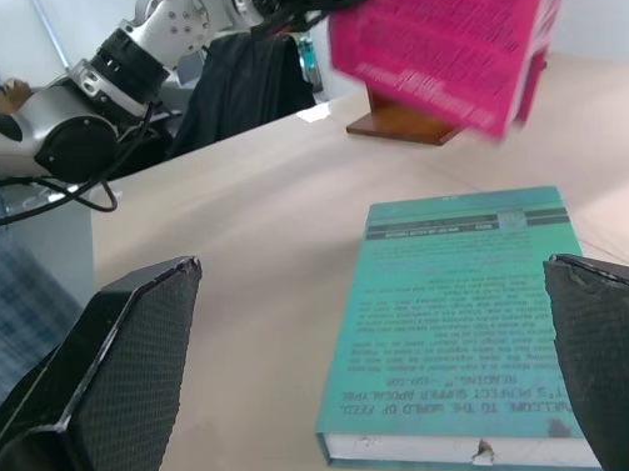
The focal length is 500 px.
1. In three-dimensional space, how far apart are the surface at (x=474, y=30) and the surface at (x=121, y=470)?
Approximately 34.6 centimeters.
2. From where the camera stands, is the surface at (x=474, y=30) or the surface at (x=393, y=194) closer?
The surface at (x=474, y=30).
3. Compute the depth of the surface at (x=221, y=247) in camera coordinates.
Approximately 50.9 centimeters.
4. Ranking the surface at (x=121, y=470) and the surface at (x=311, y=434) by distance from the camera, which comes out farther?
The surface at (x=311, y=434).
5. Under 8.7 centimeters from the camera, the surface at (x=63, y=391)? Write 1 for yes and 0 for no.
1
6. What's the distance to the surface at (x=85, y=330) from the camera position?
Approximately 7.0 centimeters.
